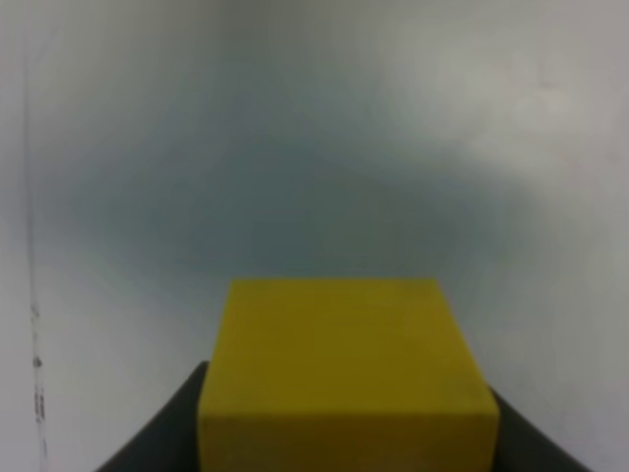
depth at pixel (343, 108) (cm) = 16.5
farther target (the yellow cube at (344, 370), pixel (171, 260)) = pixel (171, 260)
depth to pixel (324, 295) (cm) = 11.2
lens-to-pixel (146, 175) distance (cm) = 17.4
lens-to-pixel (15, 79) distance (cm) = 16.9
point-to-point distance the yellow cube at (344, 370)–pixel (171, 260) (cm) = 10.8
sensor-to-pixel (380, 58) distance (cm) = 16.1
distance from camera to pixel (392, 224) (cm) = 17.5
